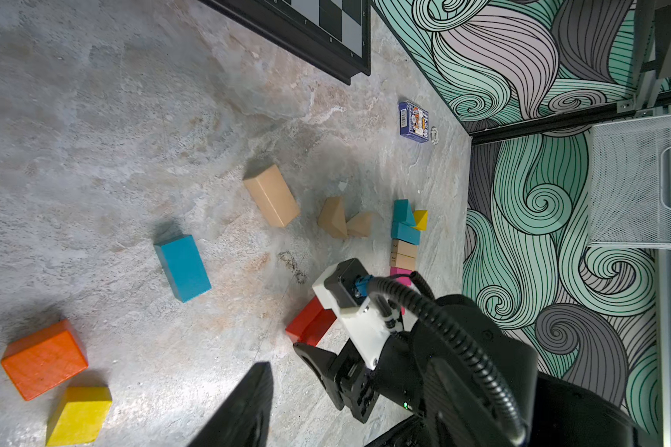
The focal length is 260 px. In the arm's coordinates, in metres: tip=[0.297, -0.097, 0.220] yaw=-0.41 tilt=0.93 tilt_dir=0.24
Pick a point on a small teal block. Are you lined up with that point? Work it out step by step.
Small teal block: pixel (177, 252)
Going straight down, the gripper lands at: (187, 293)
Gap right in the image ≈ -0.008 m
Gap up in the image ≈ 0.034 m
Image right, in the arm's axes = (cos(yaw), sin(yaw)) = (cos(-0.41), sin(-0.41)) = (0.917, -0.399)
Image up, in the arm's axes = (-sin(yaw), cos(yaw)) = (0.399, 0.917)
Move = gap right × image right + gap up × image up = -0.008 × (0.917, -0.399) + 0.034 × (0.399, 0.917) = (0.006, 0.034) m
Target = tip + move = (0.297, -0.097) + (0.006, 0.034) = (0.303, -0.063) m
Distance to move = √(0.006² + 0.034²) = 0.035 m
Lined up (within 0.02 m)? 0.035 ≥ 0.02, so no
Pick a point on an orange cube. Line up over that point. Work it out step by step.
Orange cube: pixel (43, 358)
Going straight down, the gripper lands at: (187, 293)
Gap right in the image ≈ -0.080 m
Gap up in the image ≈ -0.025 m
Image right, in the arm's axes = (cos(yaw), sin(yaw)) = (cos(-0.41), sin(-0.41)) = (0.917, -0.399)
Image up, in the arm's axes = (-sin(yaw), cos(yaw)) = (0.399, 0.917)
Move = gap right × image right + gap up × image up = -0.080 × (0.917, -0.399) + (-0.025) × (0.399, 0.917) = (-0.083, 0.009) m
Target = tip + move = (0.297, -0.097) + (-0.083, 0.009) = (0.214, -0.088) m
Distance to move = √((-0.083)² + 0.009²) = 0.083 m
Lined up to begin with (within 0.02 m)? 0.083 ≥ 0.02, so no
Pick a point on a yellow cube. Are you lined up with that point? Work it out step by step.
Yellow cube: pixel (77, 421)
Going straight down, the gripper lands at: (187, 293)
Gap right in the image ≈ -0.064 m
Gap up in the image ≈ -0.070 m
Image right, in the arm's axes = (cos(yaw), sin(yaw)) = (cos(-0.41), sin(-0.41)) = (0.917, -0.399)
Image up, in the arm's axes = (-sin(yaw), cos(yaw)) = (0.399, 0.917)
Move = gap right × image right + gap up × image up = -0.064 × (0.917, -0.399) + (-0.070) × (0.399, 0.917) = (-0.087, -0.039) m
Target = tip + move = (0.297, -0.097) + (-0.087, -0.039) = (0.210, -0.136) m
Distance to move = √((-0.087)² + (-0.039)²) = 0.095 m
Lined up (within 0.02 m)? 0.095 ≥ 0.02, so no
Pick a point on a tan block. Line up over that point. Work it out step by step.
Tan block: pixel (273, 198)
Going straight down, the gripper lands at: (187, 293)
Gap right in the image ≈ 0.078 m
Gap up in the image ≈ 0.083 m
Image right, in the arm's axes = (cos(yaw), sin(yaw)) = (cos(-0.41), sin(-0.41)) = (0.917, -0.399)
Image up, in the arm's axes = (-sin(yaw), cos(yaw)) = (0.399, 0.917)
Move = gap right × image right + gap up × image up = 0.078 × (0.917, -0.399) + 0.083 × (0.399, 0.917) = (0.105, 0.045) m
Target = tip + move = (0.297, -0.097) + (0.105, 0.045) = (0.402, -0.052) m
Distance to move = √(0.105² + 0.045²) = 0.114 m
Lined up to begin with (within 0.02 m)? 0.114 ≥ 0.02, so no
